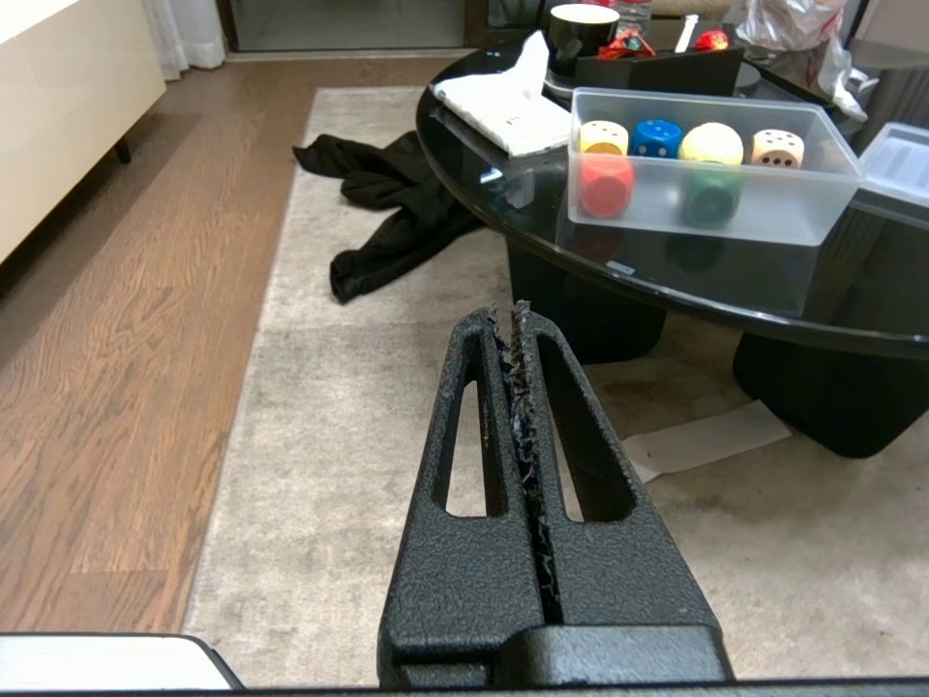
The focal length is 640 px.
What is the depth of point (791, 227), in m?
0.583
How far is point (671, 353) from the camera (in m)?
1.086
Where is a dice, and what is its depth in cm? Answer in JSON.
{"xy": [775, 143], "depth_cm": 64.4}
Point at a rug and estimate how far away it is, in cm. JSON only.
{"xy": [856, 584], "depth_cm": 77.9}
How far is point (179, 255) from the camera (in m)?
1.318
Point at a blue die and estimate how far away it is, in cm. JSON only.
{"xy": [659, 134], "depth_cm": 65.7}
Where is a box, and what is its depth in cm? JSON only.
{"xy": [766, 204], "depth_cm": 57.0}
